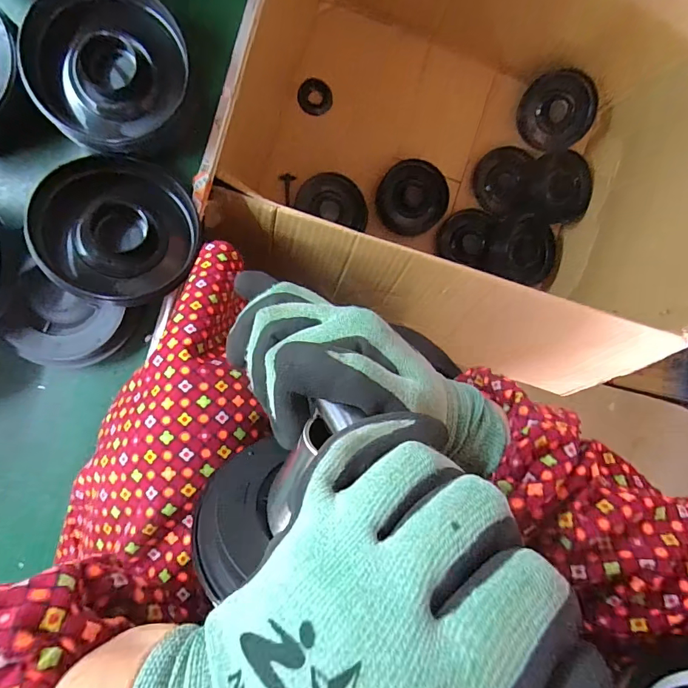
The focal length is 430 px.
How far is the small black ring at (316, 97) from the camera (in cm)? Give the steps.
Opposite edges: (314, 77), (314, 116)
Actual size ≈ 7.0 cm
Size in pixels = 116 − 77 = 39 px
Distance from the camera = focal length × actual size ÷ size in pixels = 430 × 7.0 ÷ 39 = 77.2 cm
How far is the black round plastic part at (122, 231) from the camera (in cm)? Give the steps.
Opposite edges: (24, 231), (199, 231)
Actual size ≈ 14.4 cm
Size in pixels = 199 − 24 = 175 px
Distance from the camera = focal length × actual size ÷ size in pixels = 430 × 14.4 ÷ 175 = 35.4 cm
